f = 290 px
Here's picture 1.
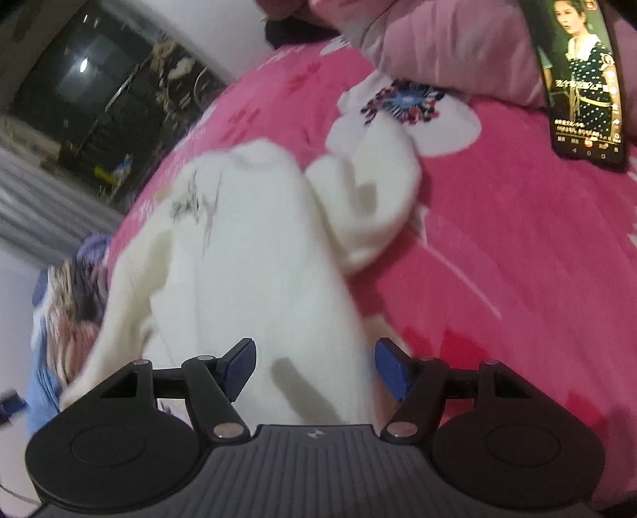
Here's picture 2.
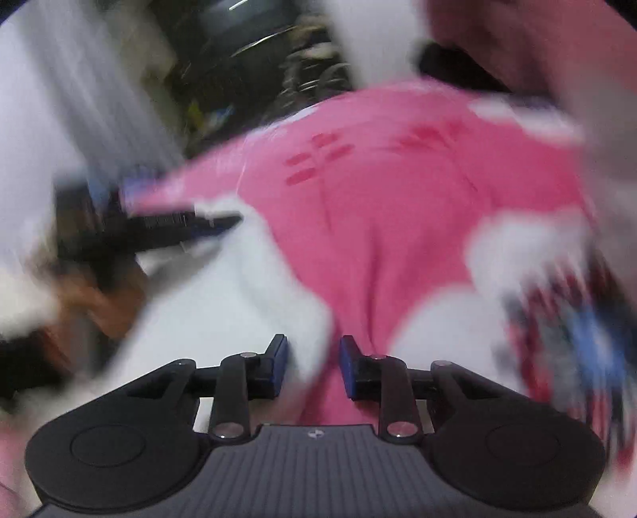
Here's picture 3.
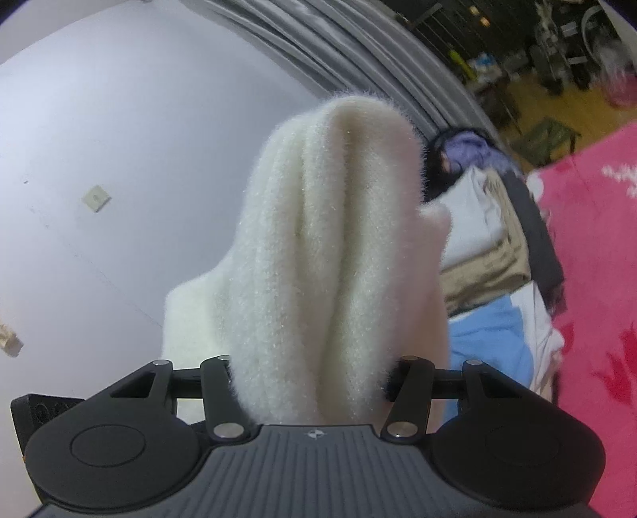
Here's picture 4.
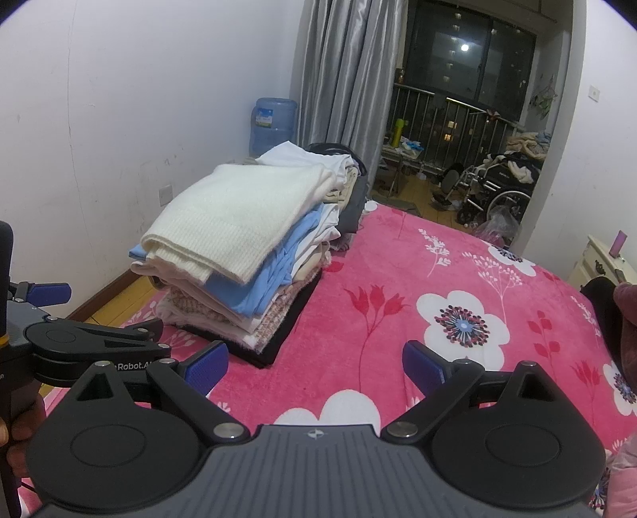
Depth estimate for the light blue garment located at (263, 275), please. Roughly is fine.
15 inches
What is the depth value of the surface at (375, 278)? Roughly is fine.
25 inches
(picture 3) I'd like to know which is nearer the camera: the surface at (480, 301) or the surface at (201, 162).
The surface at (480, 301)
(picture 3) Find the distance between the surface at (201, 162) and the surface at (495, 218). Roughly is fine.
41 inches
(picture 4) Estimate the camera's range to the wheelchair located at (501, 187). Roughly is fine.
72 inches
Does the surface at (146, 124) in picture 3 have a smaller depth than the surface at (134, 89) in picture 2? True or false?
True
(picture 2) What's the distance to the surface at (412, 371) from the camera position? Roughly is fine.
4 inches
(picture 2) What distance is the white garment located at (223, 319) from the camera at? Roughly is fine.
7 inches
